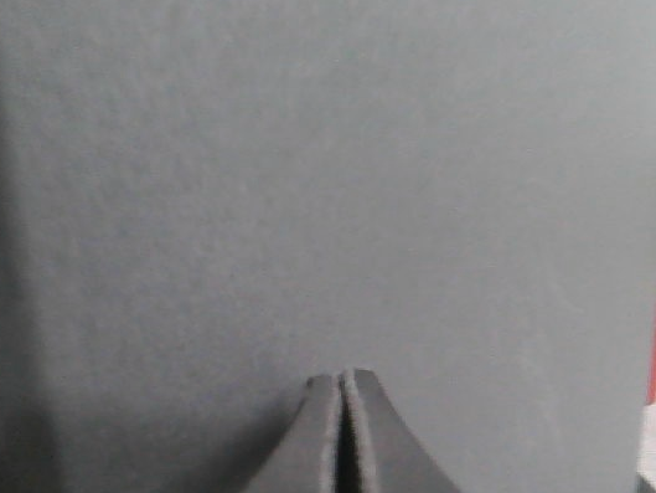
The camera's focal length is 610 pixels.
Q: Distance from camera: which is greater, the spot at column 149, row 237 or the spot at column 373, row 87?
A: The spot at column 373, row 87.
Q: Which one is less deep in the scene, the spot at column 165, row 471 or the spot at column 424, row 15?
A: The spot at column 165, row 471.
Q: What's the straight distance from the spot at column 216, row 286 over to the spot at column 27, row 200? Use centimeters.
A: Around 3.3 centimeters.
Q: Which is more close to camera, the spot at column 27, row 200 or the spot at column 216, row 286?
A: The spot at column 27, row 200.
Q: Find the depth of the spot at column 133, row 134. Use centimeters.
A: Around 9.0 centimeters.
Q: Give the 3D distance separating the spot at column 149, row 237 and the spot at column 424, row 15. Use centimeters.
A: Around 8.3 centimeters.
